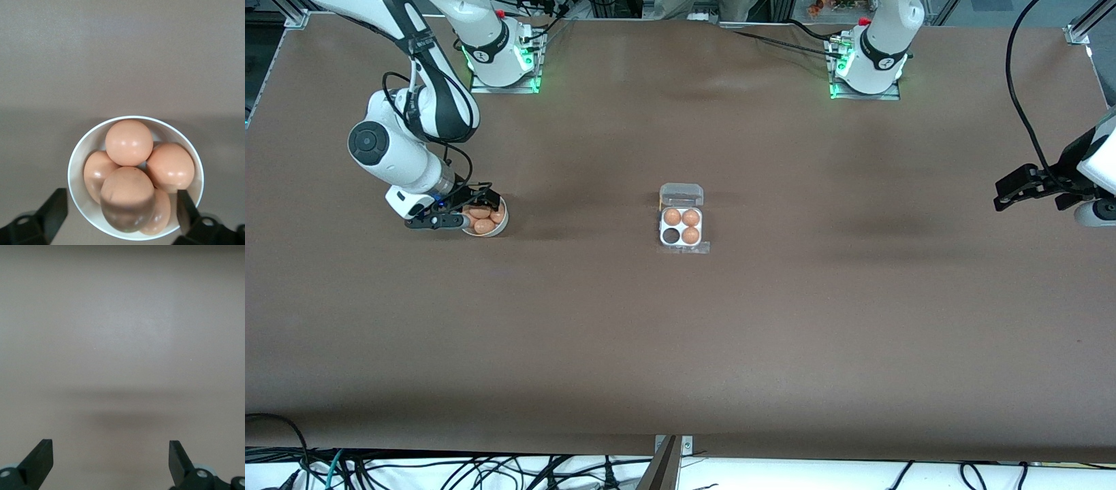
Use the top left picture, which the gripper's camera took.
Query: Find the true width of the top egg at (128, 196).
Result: Approx. 4.3 cm.
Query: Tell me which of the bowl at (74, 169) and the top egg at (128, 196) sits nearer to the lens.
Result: The top egg.
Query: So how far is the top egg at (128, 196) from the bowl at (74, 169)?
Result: Approx. 6.4 cm.
